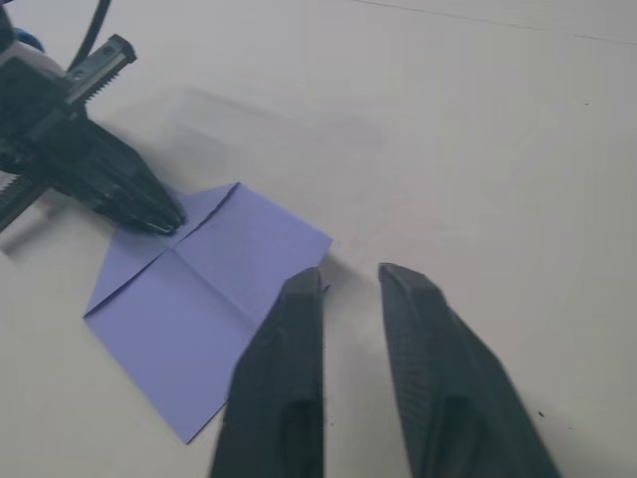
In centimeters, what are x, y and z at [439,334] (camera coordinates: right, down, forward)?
(2.1, 1.7, 6.8)

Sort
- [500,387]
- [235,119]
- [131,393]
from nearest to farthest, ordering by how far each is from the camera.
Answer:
1. [500,387]
2. [131,393]
3. [235,119]

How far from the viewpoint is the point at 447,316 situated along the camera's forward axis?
7.2 cm

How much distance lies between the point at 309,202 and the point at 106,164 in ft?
0.30

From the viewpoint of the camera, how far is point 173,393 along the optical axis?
14.0 cm

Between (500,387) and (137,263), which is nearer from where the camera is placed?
(500,387)

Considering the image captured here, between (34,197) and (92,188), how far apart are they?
0.04 metres

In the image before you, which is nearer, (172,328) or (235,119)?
(172,328)

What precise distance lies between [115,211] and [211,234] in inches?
1.72

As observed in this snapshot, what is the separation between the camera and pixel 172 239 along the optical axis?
6.95 inches

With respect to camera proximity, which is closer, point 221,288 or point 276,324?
point 276,324

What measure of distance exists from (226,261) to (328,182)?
0.06 m

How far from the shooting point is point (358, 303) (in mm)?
148

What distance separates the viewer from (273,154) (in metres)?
0.20

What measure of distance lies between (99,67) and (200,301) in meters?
0.12

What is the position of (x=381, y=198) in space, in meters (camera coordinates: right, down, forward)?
(0.028, -0.017, 0.178)

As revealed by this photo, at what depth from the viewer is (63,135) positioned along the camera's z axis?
0.17 m

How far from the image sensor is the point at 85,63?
176 millimetres

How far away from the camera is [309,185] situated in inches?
7.40

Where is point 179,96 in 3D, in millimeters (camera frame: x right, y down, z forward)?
(-89, -90, 248)

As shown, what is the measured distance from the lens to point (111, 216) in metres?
0.17

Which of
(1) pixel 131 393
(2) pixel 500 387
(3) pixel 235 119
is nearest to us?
(2) pixel 500 387
